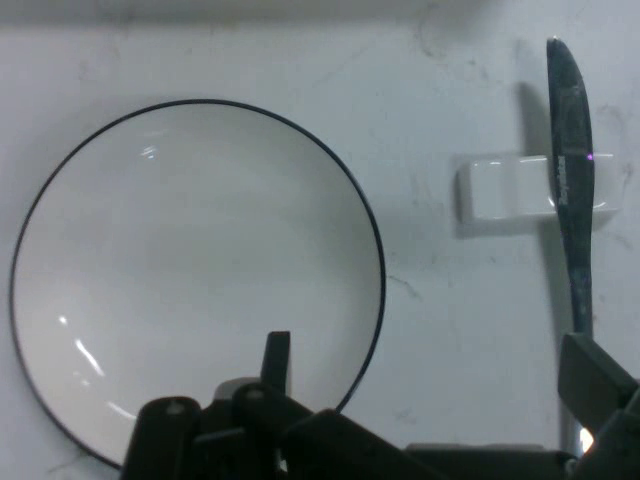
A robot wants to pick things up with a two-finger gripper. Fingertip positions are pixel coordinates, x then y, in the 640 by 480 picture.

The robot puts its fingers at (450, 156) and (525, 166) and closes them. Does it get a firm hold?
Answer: No

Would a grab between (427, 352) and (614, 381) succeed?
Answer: No

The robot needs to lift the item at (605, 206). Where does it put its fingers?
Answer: [[504, 137], [613, 235]]

